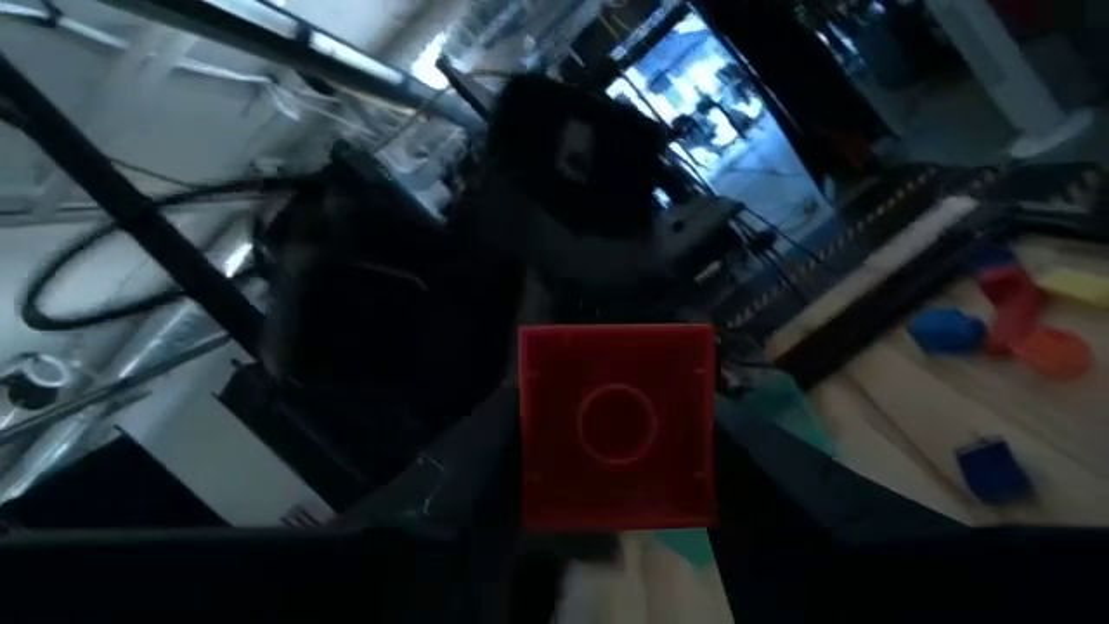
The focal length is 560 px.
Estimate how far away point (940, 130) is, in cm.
326.0
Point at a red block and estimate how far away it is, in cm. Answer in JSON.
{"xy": [617, 380], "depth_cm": 8.8}
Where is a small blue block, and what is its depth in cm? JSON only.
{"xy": [995, 477], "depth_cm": 36.8}
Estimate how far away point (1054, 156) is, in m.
2.214
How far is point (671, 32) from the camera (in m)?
3.917
